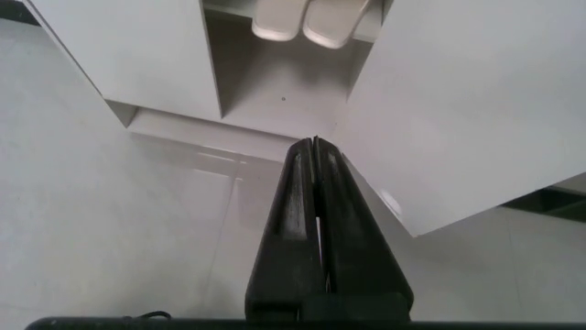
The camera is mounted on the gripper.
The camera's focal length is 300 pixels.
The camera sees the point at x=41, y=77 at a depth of 32.3 inches.
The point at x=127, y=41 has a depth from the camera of 20.7 inches.
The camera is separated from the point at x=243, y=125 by 25.6 inches.
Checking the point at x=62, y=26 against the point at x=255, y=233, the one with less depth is the point at x=62, y=26.
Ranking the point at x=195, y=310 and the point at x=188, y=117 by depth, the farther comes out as the point at x=188, y=117.
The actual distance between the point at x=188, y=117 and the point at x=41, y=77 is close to 17.3 inches.
